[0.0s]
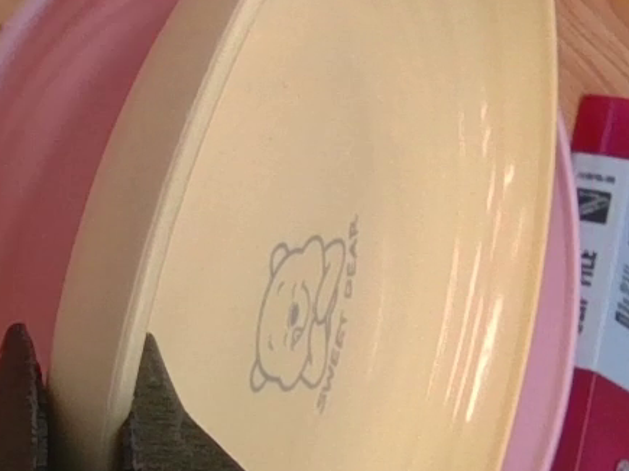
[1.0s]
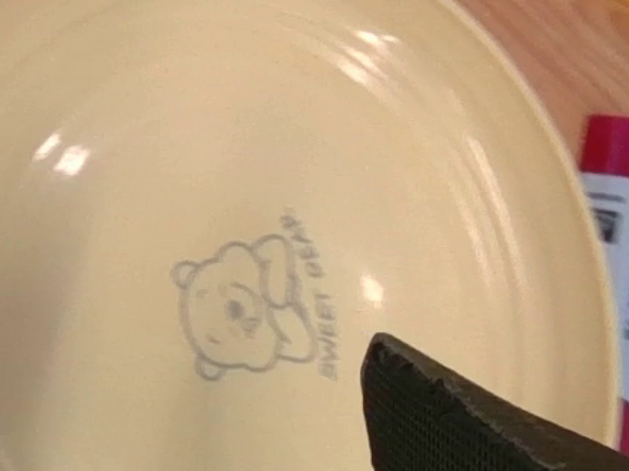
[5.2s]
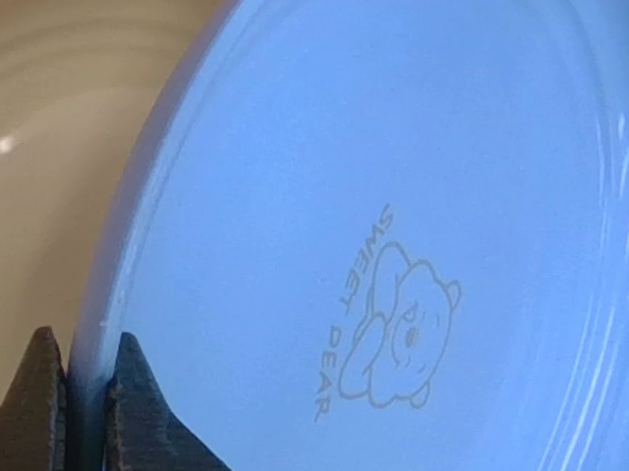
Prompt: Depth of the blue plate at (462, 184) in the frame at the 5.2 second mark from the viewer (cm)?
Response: 20 centimeters

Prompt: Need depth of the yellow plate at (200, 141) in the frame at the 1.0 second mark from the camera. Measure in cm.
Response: 24 centimeters

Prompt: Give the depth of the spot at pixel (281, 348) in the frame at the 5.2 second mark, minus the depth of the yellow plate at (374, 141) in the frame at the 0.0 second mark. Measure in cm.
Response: -3 centimeters

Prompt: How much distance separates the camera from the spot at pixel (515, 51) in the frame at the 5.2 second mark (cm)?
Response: 20 centimeters

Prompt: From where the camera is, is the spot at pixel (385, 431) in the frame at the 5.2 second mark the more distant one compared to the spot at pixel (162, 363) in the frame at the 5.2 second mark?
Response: yes

